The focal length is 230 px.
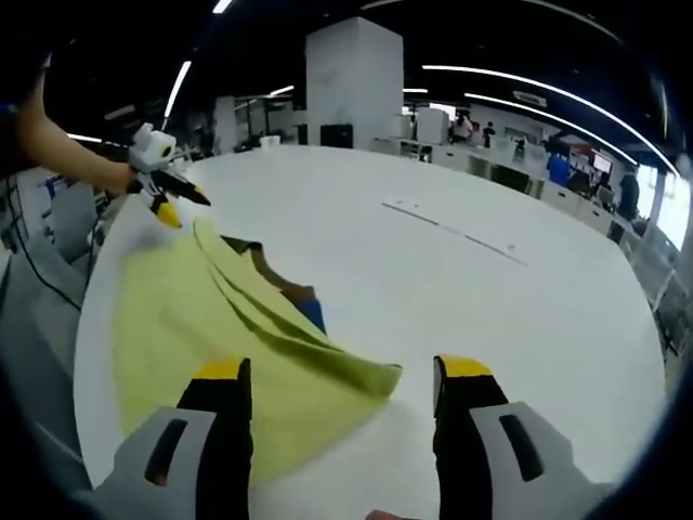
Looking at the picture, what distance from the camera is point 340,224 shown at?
1.176 feet

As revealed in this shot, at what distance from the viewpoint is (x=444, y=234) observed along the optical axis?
0.336 meters

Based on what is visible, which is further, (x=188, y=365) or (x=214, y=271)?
(x=214, y=271)

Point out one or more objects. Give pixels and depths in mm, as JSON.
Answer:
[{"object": "yellow garment", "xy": [195, 325], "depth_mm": 181}]

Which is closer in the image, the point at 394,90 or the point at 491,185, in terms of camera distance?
the point at 491,185

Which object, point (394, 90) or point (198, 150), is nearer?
point (394, 90)

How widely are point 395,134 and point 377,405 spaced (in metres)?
2.711

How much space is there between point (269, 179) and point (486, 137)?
685.6 cm

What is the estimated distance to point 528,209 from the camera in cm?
48.3

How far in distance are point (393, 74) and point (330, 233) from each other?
3492 millimetres

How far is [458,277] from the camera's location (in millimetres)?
246

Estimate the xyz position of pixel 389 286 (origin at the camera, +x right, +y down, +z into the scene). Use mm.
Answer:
(49, 27, 235)

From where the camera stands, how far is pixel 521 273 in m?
0.247

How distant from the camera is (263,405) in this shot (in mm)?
125

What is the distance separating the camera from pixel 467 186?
23.55 inches

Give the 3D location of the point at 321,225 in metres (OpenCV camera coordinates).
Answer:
(-0.033, -0.054, 0.355)

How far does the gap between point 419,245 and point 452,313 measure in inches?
5.13

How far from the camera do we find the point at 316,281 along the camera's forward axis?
0.795 feet
